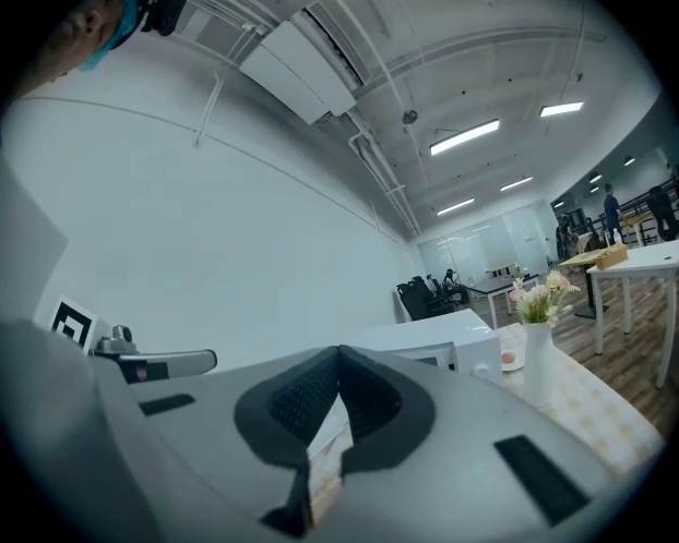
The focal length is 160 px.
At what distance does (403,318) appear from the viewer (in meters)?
2.291

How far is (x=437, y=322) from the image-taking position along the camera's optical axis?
480mm

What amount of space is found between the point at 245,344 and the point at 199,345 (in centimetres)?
17.1

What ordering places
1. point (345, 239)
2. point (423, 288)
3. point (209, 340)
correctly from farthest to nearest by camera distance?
point (423, 288)
point (345, 239)
point (209, 340)

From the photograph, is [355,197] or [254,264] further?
[355,197]

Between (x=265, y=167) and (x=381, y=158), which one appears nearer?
(x=265, y=167)

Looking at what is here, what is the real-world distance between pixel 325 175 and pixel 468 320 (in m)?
1.762

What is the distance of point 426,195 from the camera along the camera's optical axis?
408.2cm

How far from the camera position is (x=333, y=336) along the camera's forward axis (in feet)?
3.245

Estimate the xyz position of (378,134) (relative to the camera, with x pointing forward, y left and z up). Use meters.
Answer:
(2.162, -0.629, 2.212)

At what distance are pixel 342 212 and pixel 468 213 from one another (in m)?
4.430

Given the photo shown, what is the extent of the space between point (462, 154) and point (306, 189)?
3710mm

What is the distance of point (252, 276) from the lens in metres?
0.672

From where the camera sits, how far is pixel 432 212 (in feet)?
13.949

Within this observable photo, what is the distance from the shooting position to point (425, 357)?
0.337m

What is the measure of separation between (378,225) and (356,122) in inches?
62.28

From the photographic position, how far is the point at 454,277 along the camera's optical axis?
13.801 ft

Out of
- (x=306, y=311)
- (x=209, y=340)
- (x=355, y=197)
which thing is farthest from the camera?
(x=355, y=197)

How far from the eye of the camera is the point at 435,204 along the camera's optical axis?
415.3cm

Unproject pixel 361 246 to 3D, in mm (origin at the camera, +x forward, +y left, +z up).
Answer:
(1787, -246, 270)

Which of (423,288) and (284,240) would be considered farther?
(423,288)

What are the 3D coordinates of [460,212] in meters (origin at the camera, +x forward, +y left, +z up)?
(4.007, -3.508, 1.715)

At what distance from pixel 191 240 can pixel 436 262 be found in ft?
17.375
